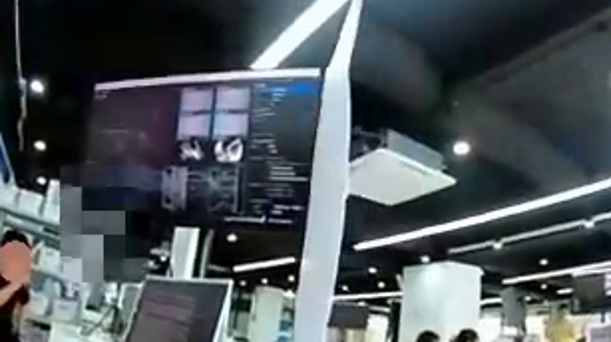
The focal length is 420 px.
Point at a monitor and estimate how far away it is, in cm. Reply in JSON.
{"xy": [203, 148], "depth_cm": 90.3}
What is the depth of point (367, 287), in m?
5.359
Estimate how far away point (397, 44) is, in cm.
265.0
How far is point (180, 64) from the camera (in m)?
3.123
